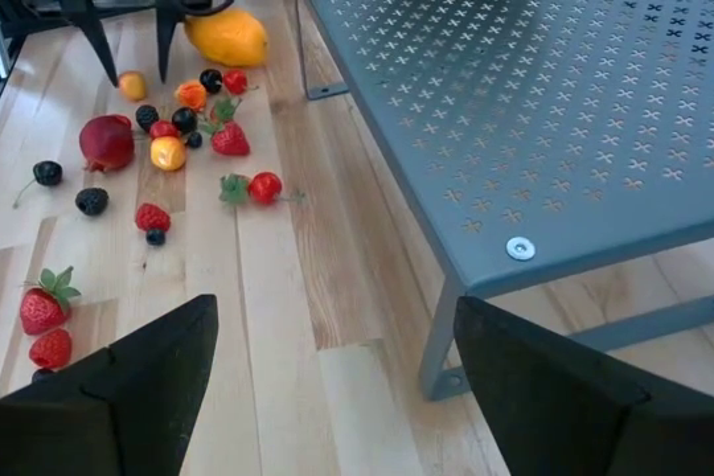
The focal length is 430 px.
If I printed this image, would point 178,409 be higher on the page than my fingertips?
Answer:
No.
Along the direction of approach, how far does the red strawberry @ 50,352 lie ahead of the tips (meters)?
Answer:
0.144 meters.
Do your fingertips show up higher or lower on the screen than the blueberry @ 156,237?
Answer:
Lower.
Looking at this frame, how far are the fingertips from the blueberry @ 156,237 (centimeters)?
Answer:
26.4 centimeters.
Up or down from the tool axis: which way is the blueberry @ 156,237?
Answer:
Down.
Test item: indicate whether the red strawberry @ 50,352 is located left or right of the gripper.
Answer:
Left.
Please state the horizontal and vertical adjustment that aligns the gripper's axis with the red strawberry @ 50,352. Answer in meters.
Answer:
Left 0.175 meters and down 0.114 meters.
